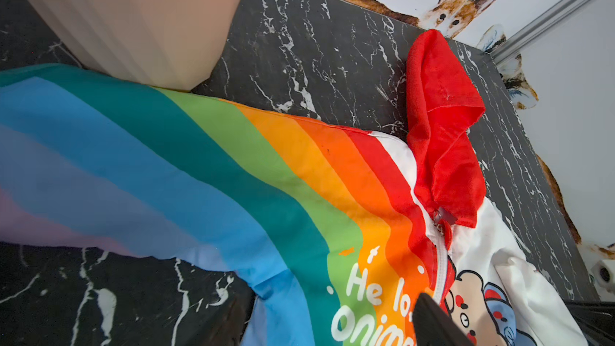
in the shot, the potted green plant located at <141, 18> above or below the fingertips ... Above.
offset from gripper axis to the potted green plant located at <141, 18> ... 101 millimeters to the left, 96 millimeters up.
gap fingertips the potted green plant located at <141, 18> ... 164 millimeters.
